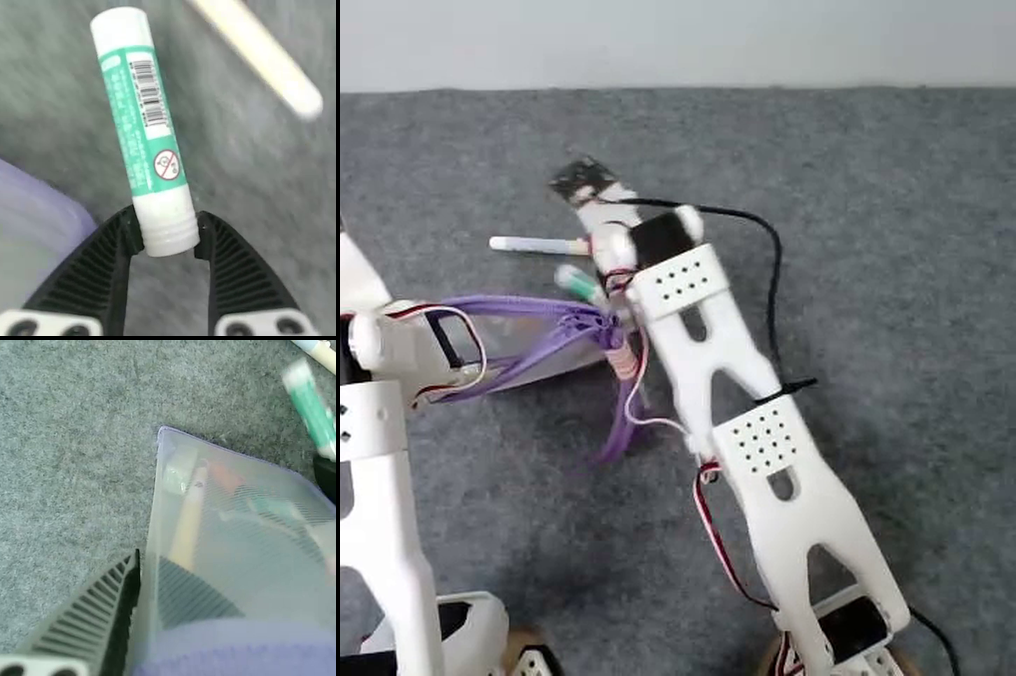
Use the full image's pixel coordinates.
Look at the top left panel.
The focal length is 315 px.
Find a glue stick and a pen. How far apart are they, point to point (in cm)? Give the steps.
Glue stick: pixel (141, 118), depth ≈ 10.8 cm
Pen: pixel (259, 58), depth ≈ 12.3 cm
Gap in the image plane ≈ 5.0 cm
Depth gap = 12.3 - 10.8 = 1.5 cm
Total distance = √(gap in the image plane² + depth gap²) = √(5.0² + 1.5²) = 5.2 cm
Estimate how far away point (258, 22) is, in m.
0.121
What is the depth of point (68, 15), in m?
0.118
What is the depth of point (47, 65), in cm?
12.1
